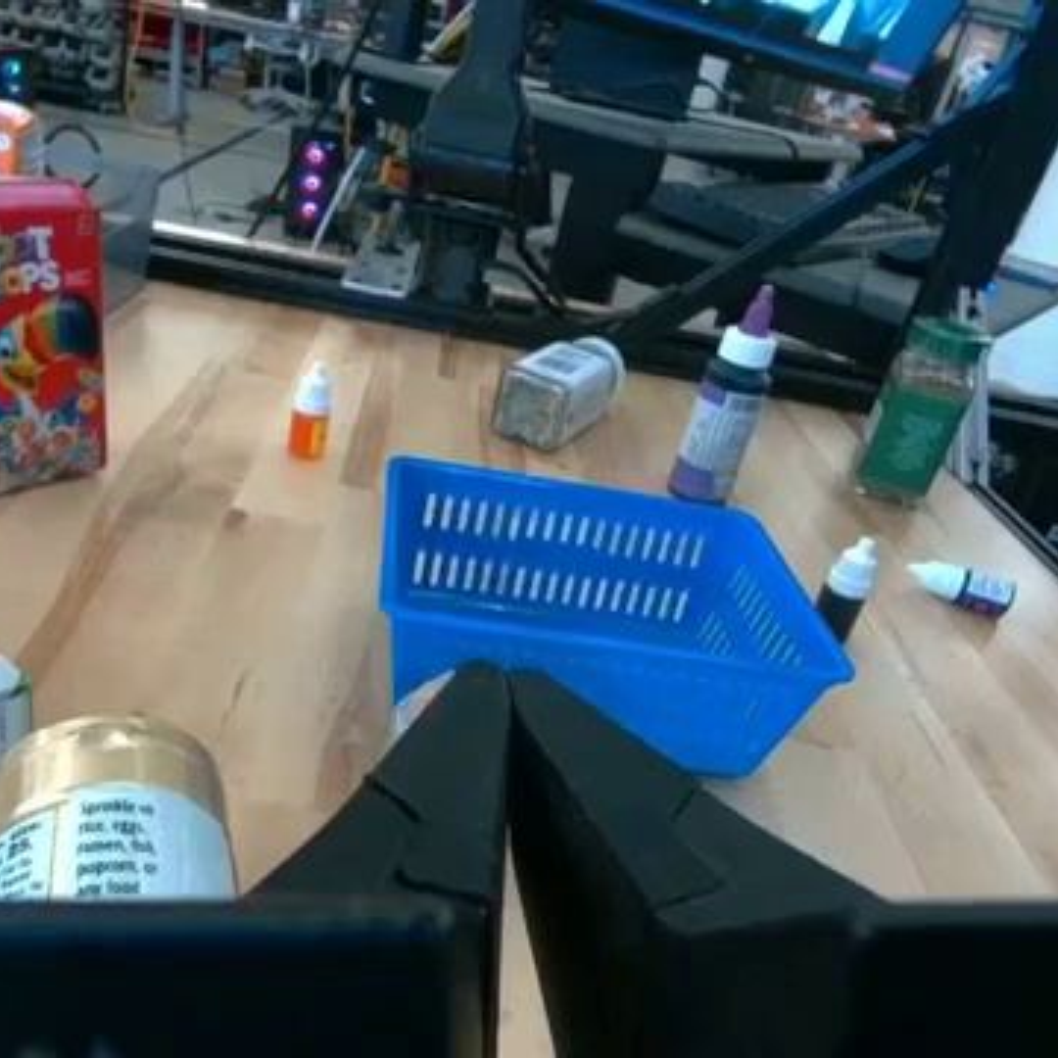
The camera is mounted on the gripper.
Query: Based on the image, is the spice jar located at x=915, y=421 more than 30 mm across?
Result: Yes.
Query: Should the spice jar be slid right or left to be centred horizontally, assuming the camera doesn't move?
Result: Left.
